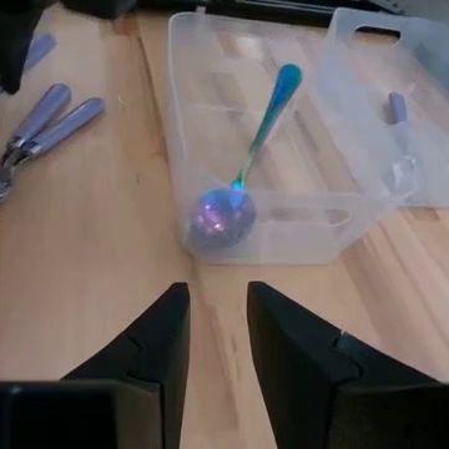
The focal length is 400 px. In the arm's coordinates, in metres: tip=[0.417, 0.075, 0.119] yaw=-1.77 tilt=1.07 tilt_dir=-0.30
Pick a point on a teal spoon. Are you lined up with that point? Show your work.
Teal spoon: at (245, 162)
Spot straight below the gripper: (161, 425)
Offset right in the image ≈ 0.063 m
Offset up in the image ≈ 0.205 m
Image right, in the arm's axes = (cos(yaw), sin(yaw)) = (cos(-1.77), sin(-1.77)) = (-0.198, -0.980)
Image up, in the arm's axes = (-sin(yaw), cos(yaw)) = (0.980, -0.198)
Move = offset right · image right + offset up · image up = 0.063 · (-0.198, -0.980) + 0.205 · (0.980, -0.198) = (0.188, -0.102) m
Target = tip + move = (0.417, 0.075) + (0.188, -0.102) = (0.605, -0.027) m
Length of the move = √(0.188² + (-0.102)²) = 0.214 m
Lined up (within 0.02 m)? 0.214 ≥ 0.02, so no
